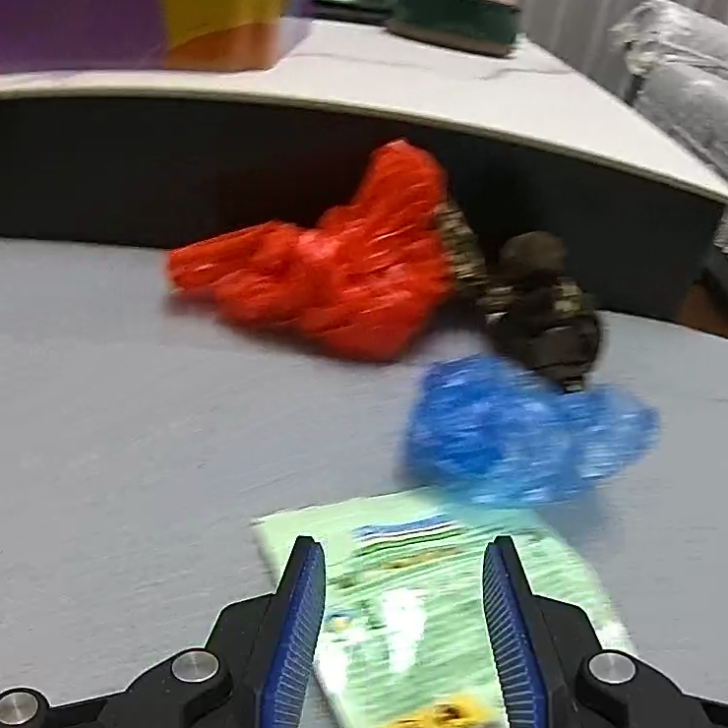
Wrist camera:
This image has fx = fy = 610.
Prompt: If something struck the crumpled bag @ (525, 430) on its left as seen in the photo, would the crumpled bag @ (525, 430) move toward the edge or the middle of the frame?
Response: the edge

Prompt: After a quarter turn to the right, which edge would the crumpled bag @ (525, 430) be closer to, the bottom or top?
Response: bottom

